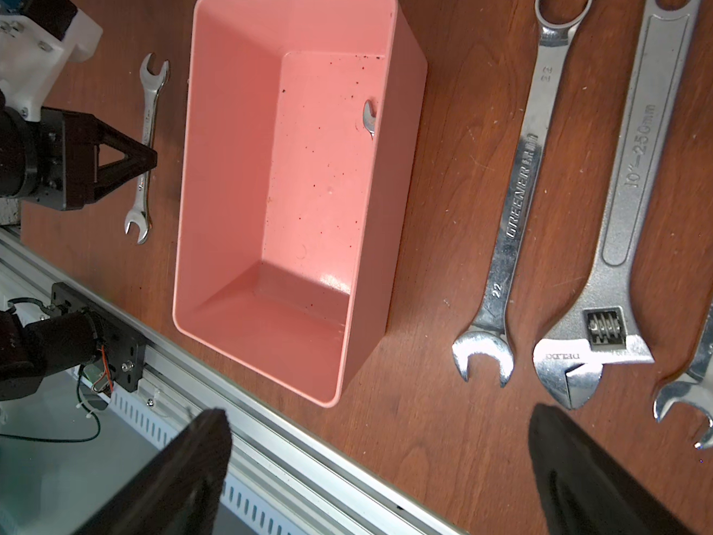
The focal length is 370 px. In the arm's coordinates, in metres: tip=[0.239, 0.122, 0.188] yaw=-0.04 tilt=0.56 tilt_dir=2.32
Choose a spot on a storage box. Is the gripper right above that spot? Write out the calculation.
Storage box: pixel (228, 140)
Spot straight below the gripper: (493, 286)
Error right in the picture ≈ -0.196 m
Error up in the picture ≈ 0.097 m
Picture right, in the arm's axes = (cos(yaw), sin(yaw)) = (cos(-0.04), sin(-0.04)) = (0.999, -0.040)
Picture up, in the arm's axes = (-sin(yaw), cos(yaw)) = (0.040, 0.999)
Move = error right × picture right + error up × picture up = -0.196 × (0.999, -0.040) + 0.097 × (0.040, 0.999) = (-0.192, 0.105) m
New position = tip + move = (0.239, 0.122) + (-0.192, 0.105) = (0.047, 0.227) m
Length of the move = √((-0.192)² + 0.105²) = 0.219 m
Lined up (within 0.02 m)? 0.219 ≥ 0.02, so no
